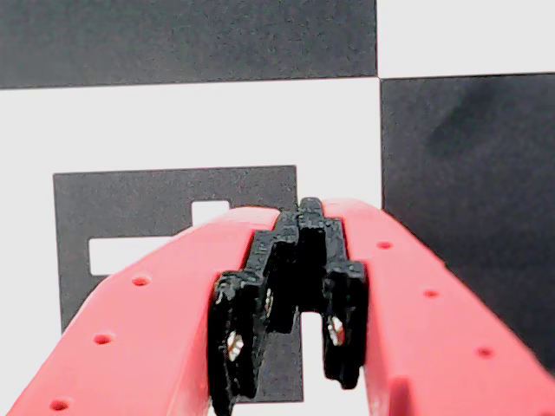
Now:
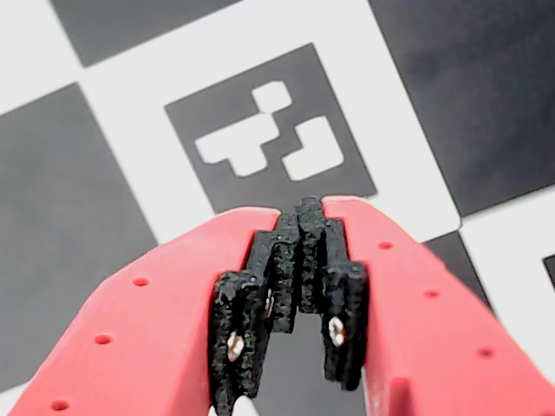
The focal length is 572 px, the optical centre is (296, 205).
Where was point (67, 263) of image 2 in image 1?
out of view
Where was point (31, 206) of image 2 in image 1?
out of view
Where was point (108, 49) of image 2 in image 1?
out of view
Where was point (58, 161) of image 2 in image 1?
out of view
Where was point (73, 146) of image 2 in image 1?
out of view
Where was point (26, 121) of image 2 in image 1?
out of view
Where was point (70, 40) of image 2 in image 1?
out of view
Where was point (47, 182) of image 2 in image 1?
out of view
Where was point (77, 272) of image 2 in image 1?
out of view
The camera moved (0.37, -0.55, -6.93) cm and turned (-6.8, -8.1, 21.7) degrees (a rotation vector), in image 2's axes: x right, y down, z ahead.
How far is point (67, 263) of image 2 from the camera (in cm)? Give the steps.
Same point in image 1: out of view, so can't triangulate
Depth by eye: about 16.0 cm
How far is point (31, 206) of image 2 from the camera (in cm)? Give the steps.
Same point in image 1: out of view, so can't triangulate
Depth by eye: about 15.8 cm
